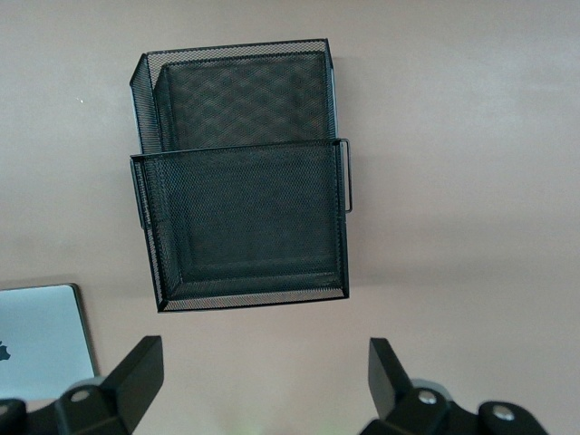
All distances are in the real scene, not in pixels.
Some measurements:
Input: Straight-line distance, the spot at pixel (221, 214) to the spot at pixel (281, 186)? A rough figure will do.
Output: 11cm
Input: What distance is the spot at pixel (281, 186) from the camera at? A rough figure will do.
Output: 56cm
Input: depth of the spot at pixel (293, 218)
A rough figure will do.
Output: 57cm
